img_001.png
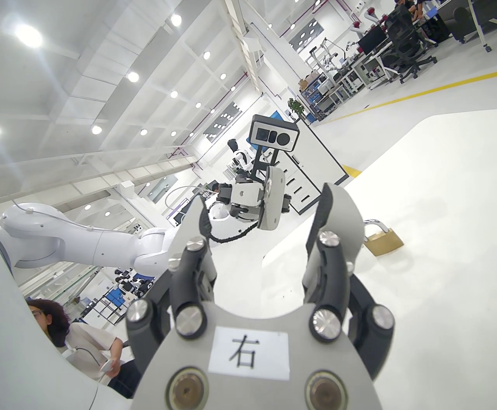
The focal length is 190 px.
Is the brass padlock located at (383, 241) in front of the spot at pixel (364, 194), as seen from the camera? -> Yes.
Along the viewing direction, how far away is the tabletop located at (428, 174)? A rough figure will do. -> 307 millimetres.
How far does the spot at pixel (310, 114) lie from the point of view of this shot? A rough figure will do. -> 5409 millimetres.
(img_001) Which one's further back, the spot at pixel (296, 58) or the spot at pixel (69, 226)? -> The spot at pixel (296, 58).
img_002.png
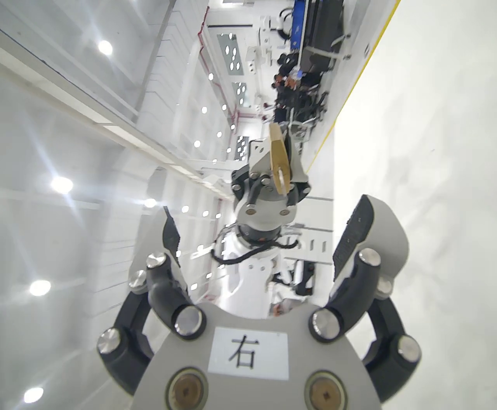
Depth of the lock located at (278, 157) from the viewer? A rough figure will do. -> 144 millimetres.
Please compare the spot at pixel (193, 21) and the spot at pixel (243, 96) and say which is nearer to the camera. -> The spot at pixel (193, 21).
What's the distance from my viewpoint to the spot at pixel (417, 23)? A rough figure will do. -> 214 millimetres.
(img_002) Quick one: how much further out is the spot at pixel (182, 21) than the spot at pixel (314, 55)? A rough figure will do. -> 747 millimetres.
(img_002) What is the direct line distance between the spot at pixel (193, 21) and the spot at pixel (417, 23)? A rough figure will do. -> 5618 millimetres.
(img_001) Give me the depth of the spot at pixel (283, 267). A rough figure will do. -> 458 millimetres.
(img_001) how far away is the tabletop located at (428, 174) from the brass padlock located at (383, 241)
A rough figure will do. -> 162 millimetres.
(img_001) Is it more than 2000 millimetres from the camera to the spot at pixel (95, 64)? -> Yes.
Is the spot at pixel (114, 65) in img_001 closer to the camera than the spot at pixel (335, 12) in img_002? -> No.
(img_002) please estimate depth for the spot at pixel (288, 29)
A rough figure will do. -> 3031 millimetres.
